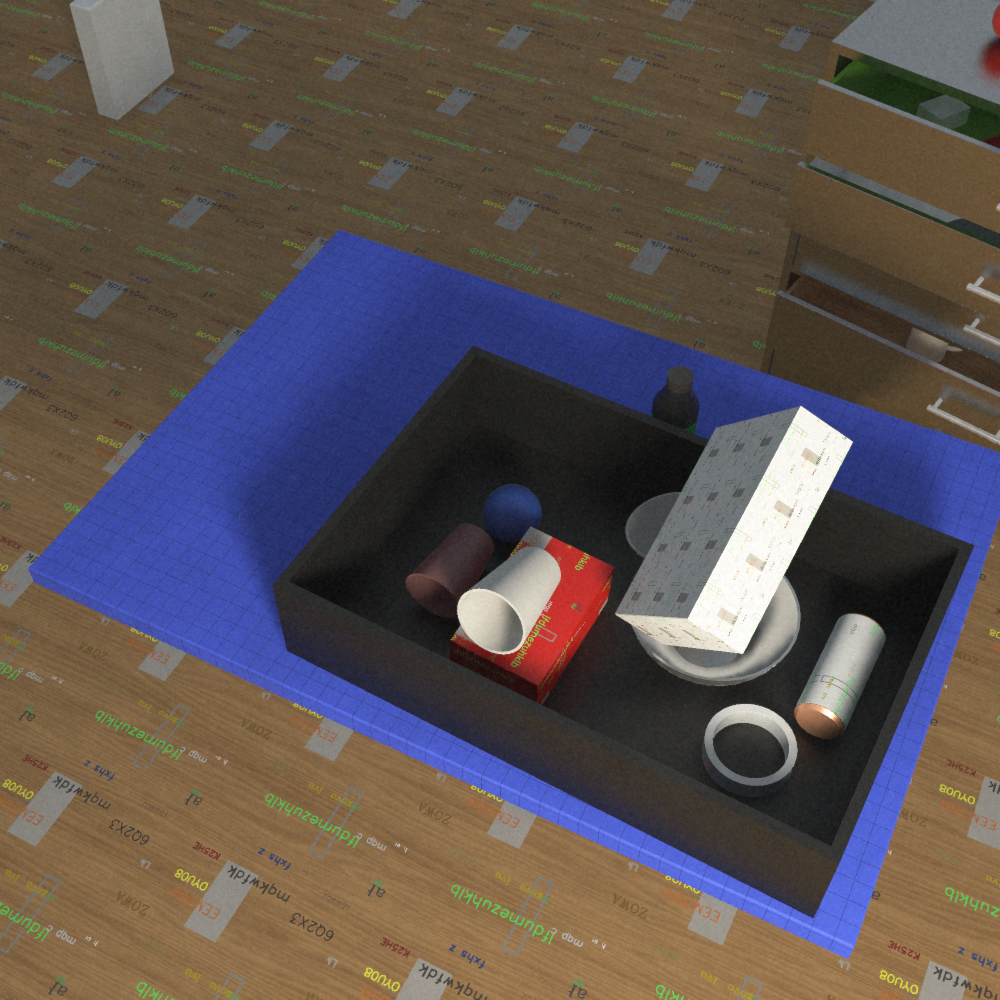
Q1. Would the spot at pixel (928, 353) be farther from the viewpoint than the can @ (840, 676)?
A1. yes

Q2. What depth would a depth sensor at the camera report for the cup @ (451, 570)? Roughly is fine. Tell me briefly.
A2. The depth at the cup @ (451, 570) is 140 centimeters.

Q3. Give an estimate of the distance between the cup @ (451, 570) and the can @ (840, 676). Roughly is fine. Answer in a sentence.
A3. The straight-line distance between the cup @ (451, 570) and the can @ (840, 676) is 42 centimeters.

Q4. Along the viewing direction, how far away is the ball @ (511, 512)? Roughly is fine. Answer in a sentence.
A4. Along the camera's viewing axis, the ball @ (511, 512) is 146 centimeters out.

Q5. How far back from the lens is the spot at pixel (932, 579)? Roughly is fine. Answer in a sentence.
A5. Along the camera's viewing axis, the spot at pixel (932, 579) is 141 centimeters out.

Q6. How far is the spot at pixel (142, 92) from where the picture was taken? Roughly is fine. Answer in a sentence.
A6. Along the camera's viewing axis, the spot at pixel (142, 92) is 335 centimeters out.

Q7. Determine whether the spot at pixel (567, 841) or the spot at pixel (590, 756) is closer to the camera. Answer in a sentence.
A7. Out of the spot at pixel (567, 841) and the spot at pixel (590, 756), closest to the camera is the spot at pixel (590, 756).

